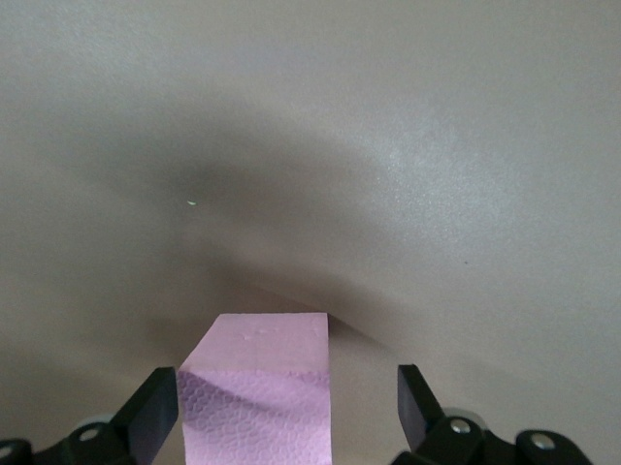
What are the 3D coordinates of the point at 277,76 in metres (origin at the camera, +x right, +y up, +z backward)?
(-0.017, 0.076, -0.179)

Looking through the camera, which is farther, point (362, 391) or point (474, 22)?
point (362, 391)

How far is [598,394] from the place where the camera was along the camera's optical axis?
19.8 cm

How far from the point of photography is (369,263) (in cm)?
19.2

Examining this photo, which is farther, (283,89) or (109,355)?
(109,355)

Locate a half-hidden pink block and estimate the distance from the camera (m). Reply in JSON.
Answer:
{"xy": [260, 391], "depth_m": 0.137}

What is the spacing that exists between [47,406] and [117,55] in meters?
0.199

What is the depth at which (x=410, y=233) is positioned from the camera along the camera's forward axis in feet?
0.617

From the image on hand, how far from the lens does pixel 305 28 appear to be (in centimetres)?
17.5

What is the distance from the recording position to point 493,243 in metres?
0.187

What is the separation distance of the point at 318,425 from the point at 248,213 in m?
0.103

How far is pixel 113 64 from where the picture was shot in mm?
181

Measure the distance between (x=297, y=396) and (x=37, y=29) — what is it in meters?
0.208

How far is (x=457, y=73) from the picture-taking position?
174mm

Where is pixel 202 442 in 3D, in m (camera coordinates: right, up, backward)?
(-0.042, -0.079, -0.141)

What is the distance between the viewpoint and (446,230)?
0.613 ft

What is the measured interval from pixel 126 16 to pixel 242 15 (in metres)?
0.056

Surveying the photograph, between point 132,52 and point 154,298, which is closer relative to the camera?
point 132,52
